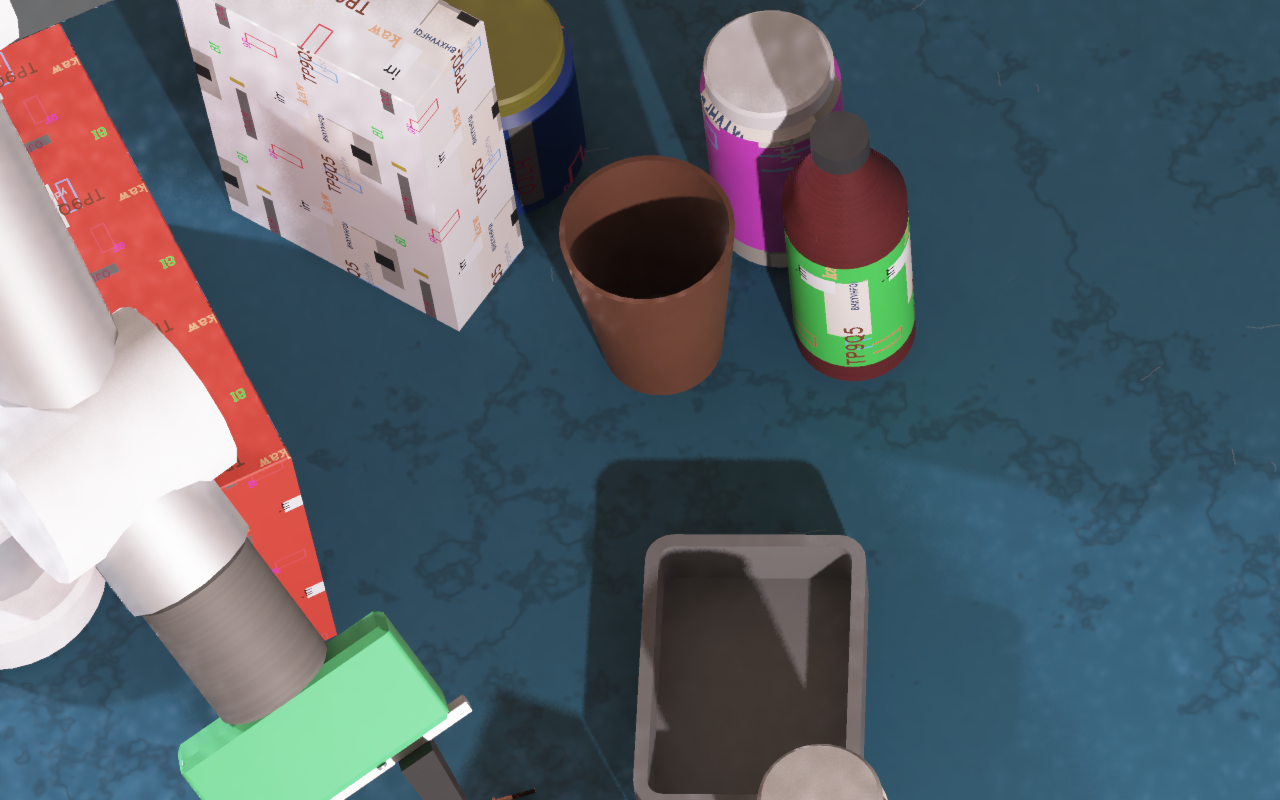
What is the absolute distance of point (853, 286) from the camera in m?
2.863

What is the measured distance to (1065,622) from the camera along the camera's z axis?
112.58 inches

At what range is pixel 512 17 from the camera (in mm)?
2948

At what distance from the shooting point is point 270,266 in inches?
118.45

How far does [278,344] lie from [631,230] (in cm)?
20.5

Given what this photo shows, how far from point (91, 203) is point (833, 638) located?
44.0 cm

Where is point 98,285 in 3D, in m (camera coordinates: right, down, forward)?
(-0.272, -0.057, 2.791)

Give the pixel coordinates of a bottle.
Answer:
[849,253]

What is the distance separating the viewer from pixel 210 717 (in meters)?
2.869

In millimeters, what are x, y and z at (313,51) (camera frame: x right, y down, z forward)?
(-165, -176, 2816)

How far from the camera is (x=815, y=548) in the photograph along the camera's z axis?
2853 millimetres

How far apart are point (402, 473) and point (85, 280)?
57.3 cm

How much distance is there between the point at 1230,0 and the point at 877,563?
39.9 cm

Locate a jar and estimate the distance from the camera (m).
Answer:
[764, 118], 2.859 m

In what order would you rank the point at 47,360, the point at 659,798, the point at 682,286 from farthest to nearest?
the point at 682,286
the point at 659,798
the point at 47,360

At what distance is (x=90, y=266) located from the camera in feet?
9.176

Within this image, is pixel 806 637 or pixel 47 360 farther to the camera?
pixel 806 637

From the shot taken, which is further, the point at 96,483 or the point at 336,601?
the point at 336,601

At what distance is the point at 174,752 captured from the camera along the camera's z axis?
2860mm
